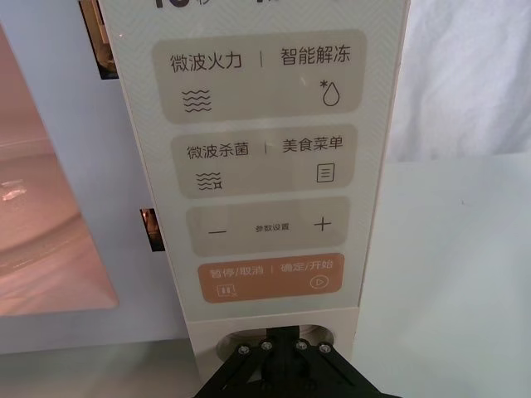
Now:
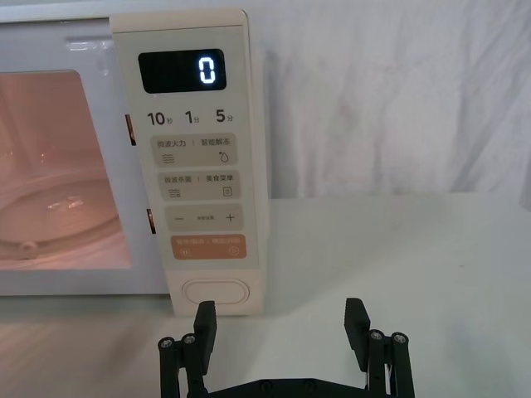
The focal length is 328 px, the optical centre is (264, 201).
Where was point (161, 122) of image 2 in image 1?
[181, 1]
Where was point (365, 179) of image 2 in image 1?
[398, 141]
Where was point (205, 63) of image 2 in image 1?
out of view
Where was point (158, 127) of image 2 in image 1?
[172, 15]
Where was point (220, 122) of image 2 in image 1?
[334, 1]
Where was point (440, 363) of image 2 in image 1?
out of view
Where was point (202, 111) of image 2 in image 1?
out of view
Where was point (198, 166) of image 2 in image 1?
[269, 117]
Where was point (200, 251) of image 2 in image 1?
[255, 287]
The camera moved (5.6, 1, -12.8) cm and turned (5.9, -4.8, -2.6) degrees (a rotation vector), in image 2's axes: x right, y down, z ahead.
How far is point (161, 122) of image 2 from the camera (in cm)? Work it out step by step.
Same point in image 1: (181, 1)
Lens distortion: small
Without the rotation = (181, 1) rotated by (-5.9, 4.8, 2.6) degrees = (221, 45)
Shift in y = 45 - 122 = -77 px
Pixels from centre = 45 - 201 = -156 px
Depth = (focal length · move down - pixels from centre · move ahead) / shift = (328 · 1 - (-156) · (-12.8)) / (-77) = (328 - 1996.8) / (-77) = -1668.8 / (-77) = 21.7 cm
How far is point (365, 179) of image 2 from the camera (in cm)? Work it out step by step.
Same point in image 1: (398, 141)
Lens distortion: small
Without the rotation = (398, 141) rotated by (-5.9, 4.8, 2.6) degrees = (431, 181)
Shift in x = 431 - 365 = 66 px
Pixels from centre = 431 - 264 = 167 px
Depth = (focal length · move right - pixels from centre · move ahead) / shift = (328 · 5.6 - 167 · (-12.8)) / 66 = (1836.8 - (-2137.6)) / 66 = 3974.4 / 66 = 60.2 cm
